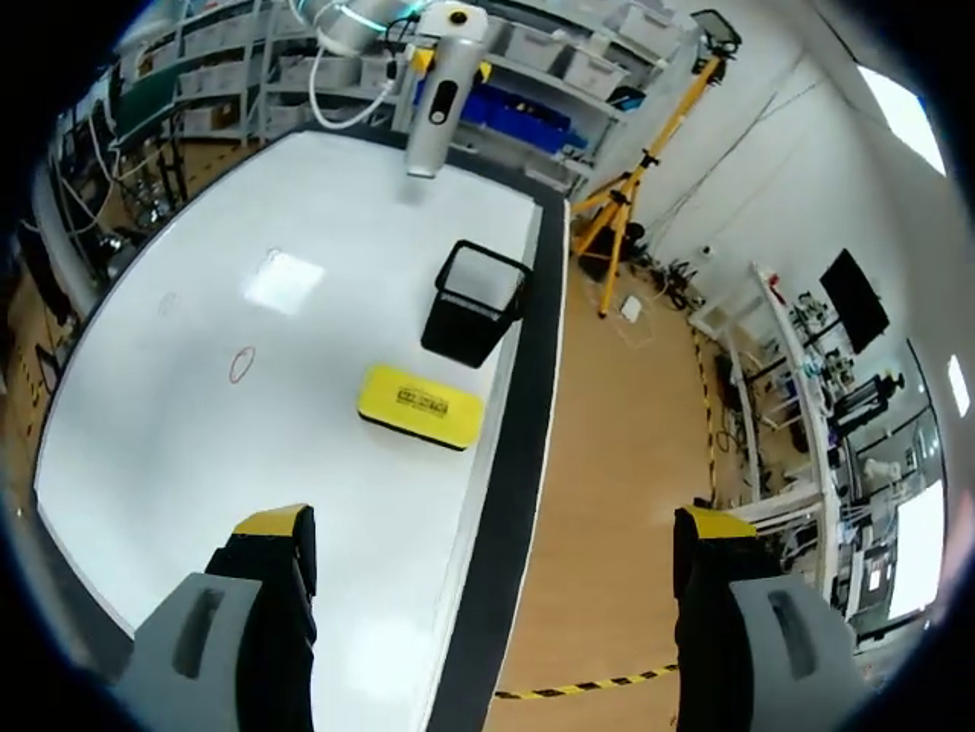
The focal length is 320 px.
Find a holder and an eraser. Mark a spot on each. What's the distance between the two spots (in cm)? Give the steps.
Holder: at (474, 304), depth: about 26.1 cm
Eraser: at (421, 406), depth: about 27.6 cm
Gap in the image plane: about 9.8 cm
Depth gap = 27.6 - 26.1 = 1.5 cm
Distance = sqrt(gap in the image plane^2 + depth gap^2) = sqrt(9.8^2 + 1.5^2) = 9.9 cm
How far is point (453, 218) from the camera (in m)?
0.462
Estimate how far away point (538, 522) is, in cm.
109.6
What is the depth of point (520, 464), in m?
0.318
